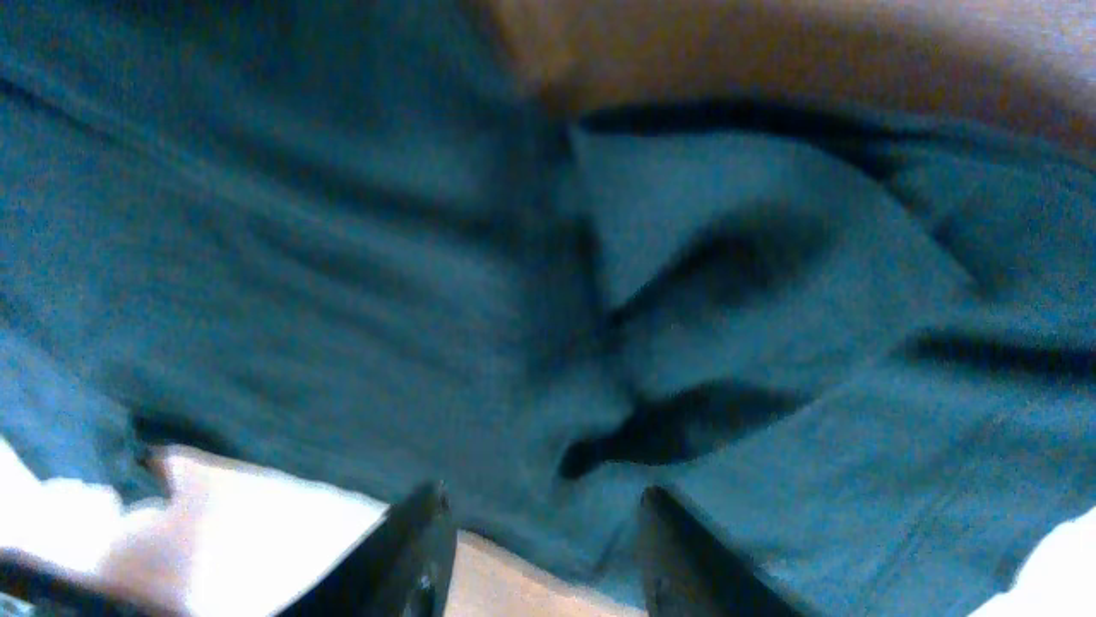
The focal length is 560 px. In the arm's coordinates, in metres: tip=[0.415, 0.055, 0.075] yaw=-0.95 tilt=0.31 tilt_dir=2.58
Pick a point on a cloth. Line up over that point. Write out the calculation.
Cloth: at (343, 257)
Where the gripper would land: (625, 284)
Gap right in the picture ≈ -0.096 m
Gap up in the picture ≈ -0.005 m, after correcting for the viewing angle (in raw pixels, the point is above the landing spot)
Picture right, in the arm's axes = (cos(yaw), sin(yaw)) = (cos(-0.95), sin(-0.95)) = (0.582, -0.813)
Picture up, in the arm's axes = (-sin(yaw), cos(yaw)) = (0.813, 0.582)
Move = gap right · picture right + gap up · picture up = -0.096 · (0.582, -0.813) + (-0.005) · (0.813, 0.582) = (-0.060, 0.075) m
Target = tip + move = (0.415, 0.055) + (-0.060, 0.075) = (0.355, 0.130) m
Length of the move = √((-0.060)² + 0.075²) = 0.096 m
Already lined up (within 0.02 m)? 0.096 ≥ 0.02, so no
